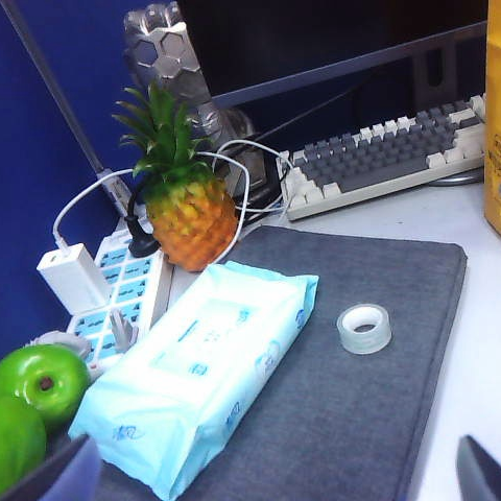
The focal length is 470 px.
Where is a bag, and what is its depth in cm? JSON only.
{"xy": [164, 411], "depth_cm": 34.9}
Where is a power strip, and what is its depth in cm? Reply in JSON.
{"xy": [139, 281], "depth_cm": 55.9}
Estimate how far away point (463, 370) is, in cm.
40.4
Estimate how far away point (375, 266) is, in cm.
49.8
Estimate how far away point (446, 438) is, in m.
0.359
